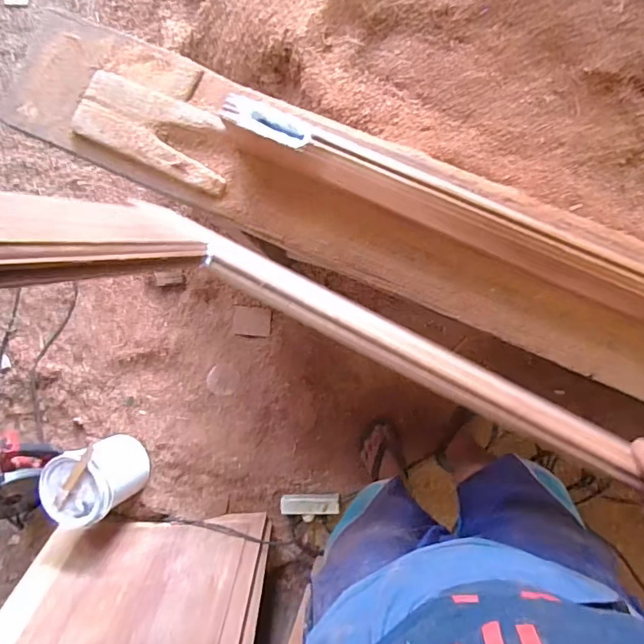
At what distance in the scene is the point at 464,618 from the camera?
1.231ft

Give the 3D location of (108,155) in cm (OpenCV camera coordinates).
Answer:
(-32.6, -25.3, 75.0)

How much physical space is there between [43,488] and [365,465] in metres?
0.816

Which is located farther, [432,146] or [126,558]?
[126,558]

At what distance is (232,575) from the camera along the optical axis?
119.4 centimetres

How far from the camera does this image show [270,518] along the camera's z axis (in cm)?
134.9

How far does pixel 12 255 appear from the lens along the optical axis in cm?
31.4

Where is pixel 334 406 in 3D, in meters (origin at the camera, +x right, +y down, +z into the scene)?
(0.034, 0.235, 1.362)

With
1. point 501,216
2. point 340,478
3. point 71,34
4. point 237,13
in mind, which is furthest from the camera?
point 340,478

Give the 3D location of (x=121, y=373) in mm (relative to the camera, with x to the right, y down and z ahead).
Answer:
(-576, 148, 1417)

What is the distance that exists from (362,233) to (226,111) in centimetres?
24.3

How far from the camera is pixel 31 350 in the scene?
146.8 centimetres

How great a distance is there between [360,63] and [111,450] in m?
1.054

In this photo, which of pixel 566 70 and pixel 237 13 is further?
pixel 237 13

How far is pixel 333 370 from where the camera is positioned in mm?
1364

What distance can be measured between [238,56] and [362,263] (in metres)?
0.606

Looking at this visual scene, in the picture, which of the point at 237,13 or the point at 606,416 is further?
the point at 606,416

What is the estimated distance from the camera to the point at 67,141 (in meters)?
0.758

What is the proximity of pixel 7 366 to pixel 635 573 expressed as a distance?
182.1cm

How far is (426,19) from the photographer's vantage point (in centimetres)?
78.0

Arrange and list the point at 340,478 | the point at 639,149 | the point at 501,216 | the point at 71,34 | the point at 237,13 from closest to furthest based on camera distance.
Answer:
the point at 501,216 → the point at 639,149 → the point at 71,34 → the point at 237,13 → the point at 340,478

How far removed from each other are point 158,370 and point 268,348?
332mm

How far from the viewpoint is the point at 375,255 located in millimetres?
694
